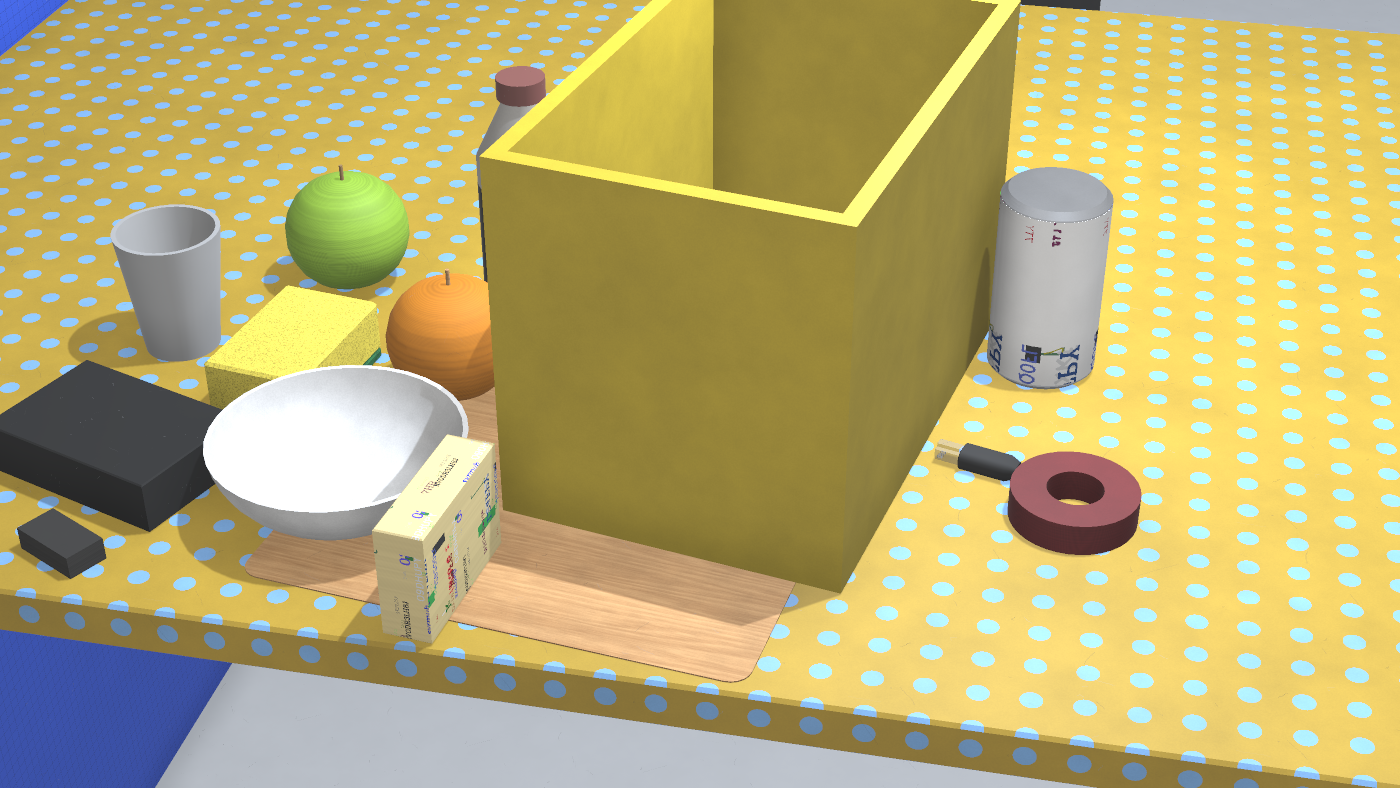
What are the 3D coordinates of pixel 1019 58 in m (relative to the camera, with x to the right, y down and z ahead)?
(0.259, -0.272, 1.687)

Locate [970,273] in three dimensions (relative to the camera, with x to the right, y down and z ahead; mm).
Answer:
(161, -72, 1241)

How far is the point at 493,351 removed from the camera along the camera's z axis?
3.639 feet

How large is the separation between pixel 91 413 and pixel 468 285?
0.23m

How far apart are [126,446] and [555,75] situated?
0.61 m

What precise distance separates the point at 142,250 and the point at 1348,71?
3.133ft

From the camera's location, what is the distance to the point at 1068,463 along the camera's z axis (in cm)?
117.1

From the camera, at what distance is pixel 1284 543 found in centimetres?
114.0

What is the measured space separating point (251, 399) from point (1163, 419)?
53.6cm

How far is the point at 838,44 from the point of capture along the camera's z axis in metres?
1.26

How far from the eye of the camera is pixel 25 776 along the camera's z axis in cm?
187.7

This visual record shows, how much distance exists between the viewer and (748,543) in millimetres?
1109

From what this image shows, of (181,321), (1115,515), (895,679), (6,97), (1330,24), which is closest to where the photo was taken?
(895,679)

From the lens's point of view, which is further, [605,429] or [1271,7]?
[1271,7]

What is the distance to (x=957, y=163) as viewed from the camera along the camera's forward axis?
1.15 m

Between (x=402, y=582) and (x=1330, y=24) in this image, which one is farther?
(x=1330, y=24)

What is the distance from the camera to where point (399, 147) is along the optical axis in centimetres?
155.3
